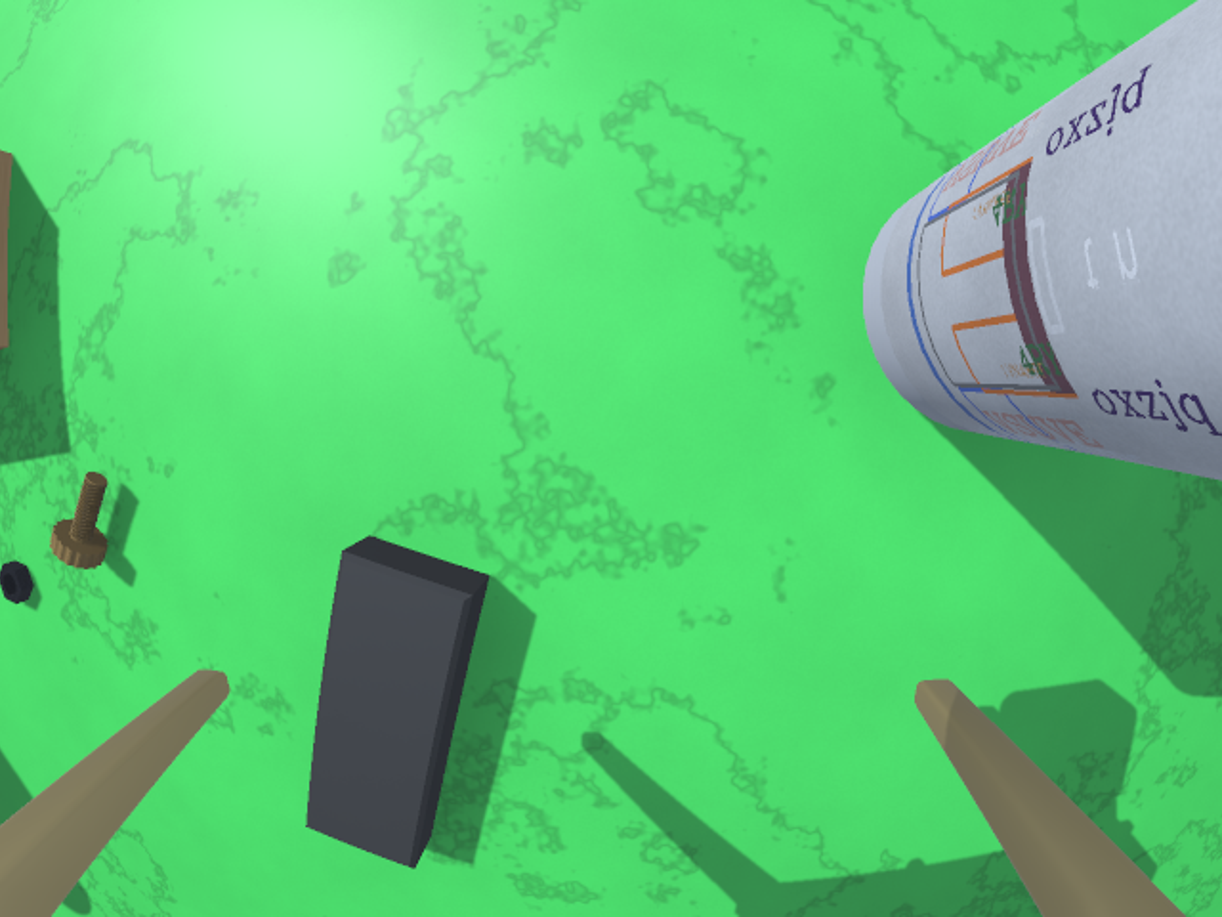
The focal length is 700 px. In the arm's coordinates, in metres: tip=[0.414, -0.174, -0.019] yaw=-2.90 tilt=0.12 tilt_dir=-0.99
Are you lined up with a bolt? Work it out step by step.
Bolt: pixel (81, 532)
Going straight down, the gripper lands at: (600, 563)
Offset right in the image ≈ -0.157 m
Offset up in the image ≈ 0.006 m
Image right, in the arm's axes = (cos(yaw), sin(yaw)) = (cos(-2.90), sin(-2.90)) = (-0.971, -0.239)
Image up, in the arm's axes = (-sin(yaw), cos(yaw)) = (0.239, -0.971)
Move = offset right · image right + offset up · image up = -0.157 · (-0.971, -0.239) + 0.006 · (0.239, -0.971) = (0.154, 0.032) m
Target = tip + move = (0.414, -0.174) + (0.154, 0.032) = (0.568, -0.142) m
Length of the move = √(0.154² + 0.032²) = 0.157 m
Lined up (within 0.02 m)? 0.157 ≥ 0.02, so no
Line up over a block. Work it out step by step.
Block: pixel (390, 696)
Going straight down, the gripper lands at: (600, 563)
Offset right in the image ≈ -0.051 m
Offset up in the image ≈ -0.030 m
Image right, in the arm's axes = (cos(yaw), sin(yaw)) = (cos(-2.90), sin(-2.90)) = (-0.971, -0.239)
Image up, in the arm's axes = (-sin(yaw), cos(yaw)) = (0.239, -0.971)
Move = offset right · image right + offset up · image up = -0.051 · (-0.971, -0.239) + (-0.030) · (0.239, -0.971) = (0.042, 0.041) m
Target = tip + move = (0.414, -0.174) + (0.042, 0.041) = (0.456, -0.133) m
Length of the move = √(0.042² + 0.041²) = 0.059 m
Lined up before moving (within 0.02 m)? 0.059 ≥ 0.02, so no
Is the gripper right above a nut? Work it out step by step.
Nut: pixel (16, 581)
Going straight down, the gripper lands at: (600, 563)
Offset right in the image ≈ -0.205 m
Offset up in the image ≈ -0.015 m
Image right, in the arm's axes = (cos(yaw), sin(yaw)) = (cos(-2.90), sin(-2.90)) = (-0.971, -0.239)
Image up, in the arm's axes = (-sin(yaw), cos(yaw)) = (0.239, -0.971)
Move = offset right · image right + offset up · image up = -0.205 · (-0.971, -0.239) + (-0.015) · (0.239, -0.971) = (0.195, 0.064) m
Target = tip + move = (0.414, -0.174) + (0.195, 0.064) = (0.609, -0.110) m
Length of the move = √(0.195² + 0.064²) = 0.205 m
Lined up (within 0.02 m)? 0.205 ≥ 0.02, so no
